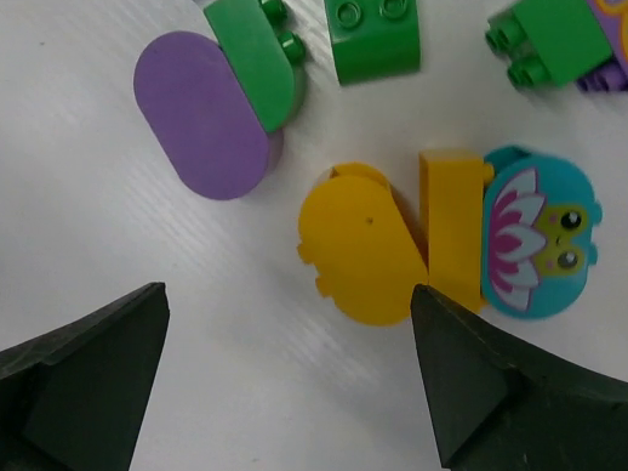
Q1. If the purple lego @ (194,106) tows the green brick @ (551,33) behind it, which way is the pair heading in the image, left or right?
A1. left

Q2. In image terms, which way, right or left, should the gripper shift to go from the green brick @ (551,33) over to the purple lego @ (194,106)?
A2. left

